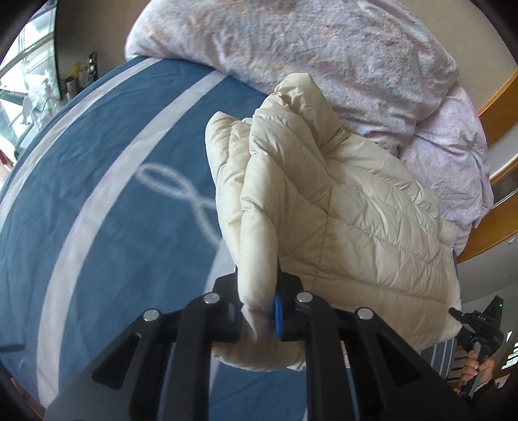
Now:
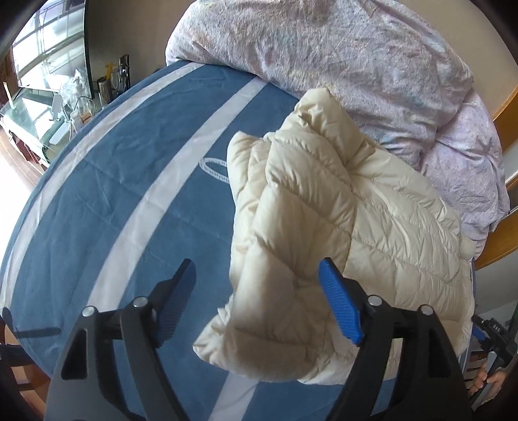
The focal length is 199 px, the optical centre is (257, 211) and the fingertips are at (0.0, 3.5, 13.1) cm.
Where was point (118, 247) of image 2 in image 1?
[59, 266]
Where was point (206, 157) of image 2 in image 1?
[144, 164]
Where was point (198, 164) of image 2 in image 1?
[135, 172]
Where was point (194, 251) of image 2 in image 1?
[127, 272]
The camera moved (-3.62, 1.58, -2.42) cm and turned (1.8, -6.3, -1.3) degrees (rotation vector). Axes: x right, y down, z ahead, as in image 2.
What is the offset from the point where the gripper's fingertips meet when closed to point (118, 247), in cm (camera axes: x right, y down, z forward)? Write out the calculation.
In image 1: (59, 266)
Lens distortion: too large to triangulate
Depth by eye ≈ 13.7 cm
Right of the camera ≈ -11.8 cm
Down from the camera ≈ 3.1 cm
Offset = (right, down, depth) − fingertips = (-11.8, 3.1, 13.7) − (0.0, 3.5, 13.1) = (-11.8, -0.4, 0.6) cm
Between the fingers? no
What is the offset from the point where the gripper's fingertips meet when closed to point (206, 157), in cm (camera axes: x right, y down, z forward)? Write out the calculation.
In image 1: (144, 164)
Lens distortion: too large to triangulate
Depth by eye ≈ 20.9 cm
Right of the camera ≈ -5.6 cm
Down from the camera ≈ -5.9 cm
Offset = (right, down, depth) − fingertips = (-5.6, -5.9, 20.9) − (0.0, 3.5, 13.1) = (-5.6, -9.4, 7.8) cm
Between the fingers? no
